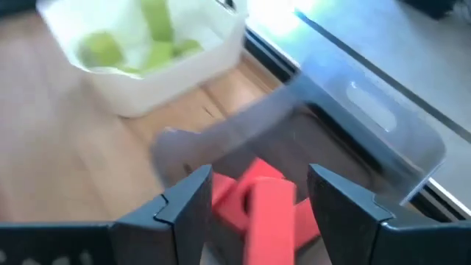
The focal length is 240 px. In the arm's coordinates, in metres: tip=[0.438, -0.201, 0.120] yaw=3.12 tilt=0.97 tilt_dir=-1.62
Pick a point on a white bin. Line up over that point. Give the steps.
White bin: at (168, 81)
Spot straight below the gripper: (251, 214)
Offset right in the image ≈ -0.089 m
Offset up in the image ≈ 0.155 m
Image right, in the arm's axes = (cos(yaw), sin(yaw)) = (cos(3.12), sin(3.12)) = (-1.000, 0.022)
Image up, in the arm's axes = (-sin(yaw), cos(yaw)) = (-0.022, -1.000)
Move = offset right × image right + offset up × image up = -0.089 × (-1.000, 0.022) + 0.155 × (-0.022, -1.000) = (0.086, -0.157) m
New position = tip + move = (0.438, -0.201) + (0.086, -0.157) = (0.524, -0.358) m
Length of the move = √(0.086² + (-0.157)²) = 0.179 m
Lined up to begin with (within 0.02 m)? 0.179 ≥ 0.02, so no
